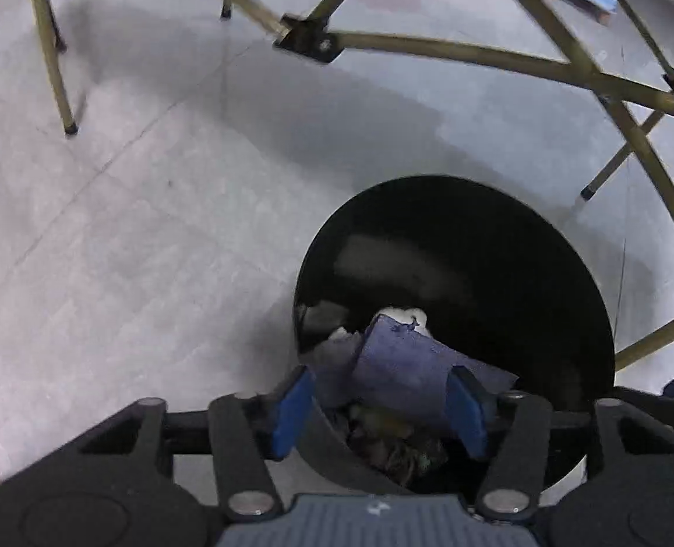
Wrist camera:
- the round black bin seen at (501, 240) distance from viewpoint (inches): 13
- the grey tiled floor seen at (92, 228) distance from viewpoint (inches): 21
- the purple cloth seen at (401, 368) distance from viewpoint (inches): 14
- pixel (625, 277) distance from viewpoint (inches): 25
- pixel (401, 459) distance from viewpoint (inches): 15
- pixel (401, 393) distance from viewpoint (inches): 14
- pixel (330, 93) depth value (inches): 28
